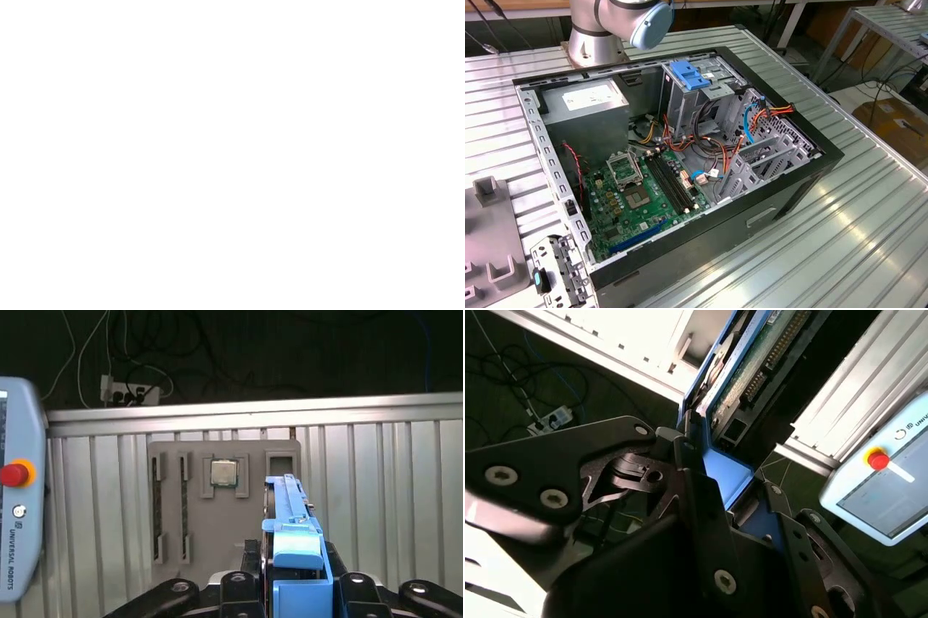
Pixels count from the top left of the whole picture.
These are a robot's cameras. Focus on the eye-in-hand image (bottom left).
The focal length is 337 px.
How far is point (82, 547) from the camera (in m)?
0.47
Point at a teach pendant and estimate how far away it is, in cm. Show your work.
Location: (13, 497)
Edges: (21, 378), (21, 596)
Size in the image = 596 - 378 = 218 px
Real size ≈ 28.6 cm
Distance = focal length · real size / size in the image = 337 · 28.6 / 218 = 44.2 cm
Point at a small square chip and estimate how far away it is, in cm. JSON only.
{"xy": [223, 471], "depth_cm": 44.4}
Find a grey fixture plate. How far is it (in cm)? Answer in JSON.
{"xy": [170, 506], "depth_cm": 45.4}
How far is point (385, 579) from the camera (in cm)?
46.9
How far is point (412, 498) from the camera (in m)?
0.47
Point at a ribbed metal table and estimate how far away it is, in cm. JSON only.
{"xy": [422, 497], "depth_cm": 46.7}
